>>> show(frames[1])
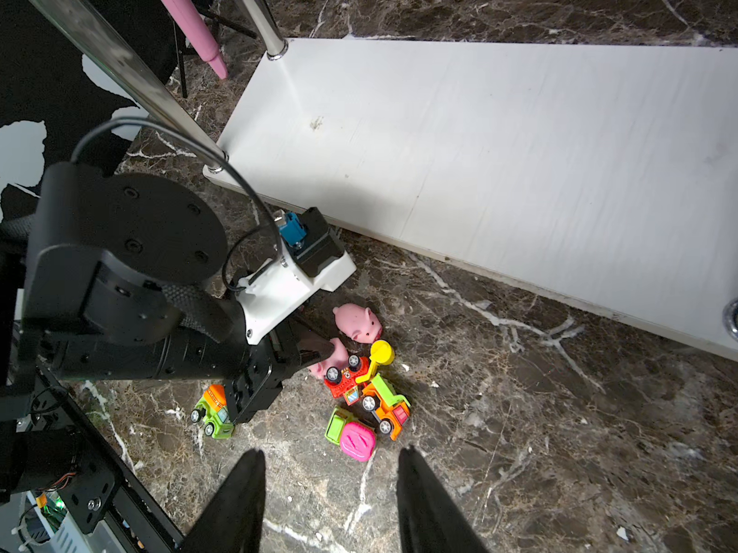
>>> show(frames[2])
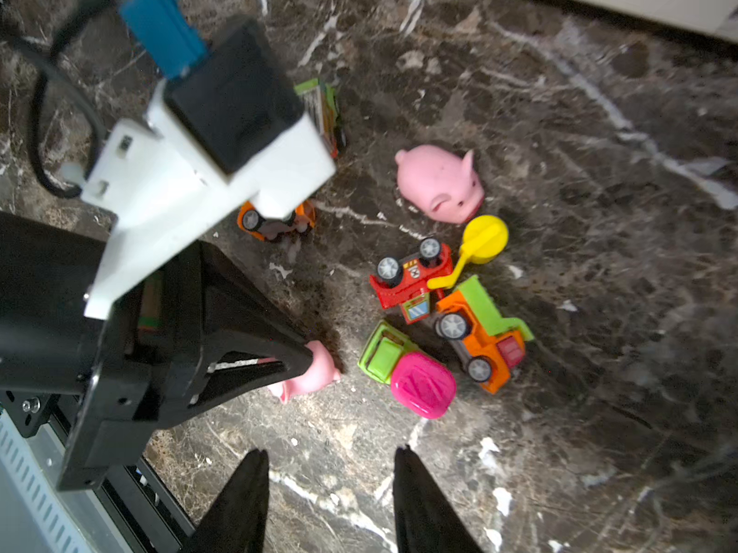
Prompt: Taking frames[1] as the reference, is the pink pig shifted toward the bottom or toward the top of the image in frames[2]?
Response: toward the top

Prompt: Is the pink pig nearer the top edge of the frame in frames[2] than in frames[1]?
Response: yes

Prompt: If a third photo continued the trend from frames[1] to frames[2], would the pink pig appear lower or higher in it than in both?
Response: higher

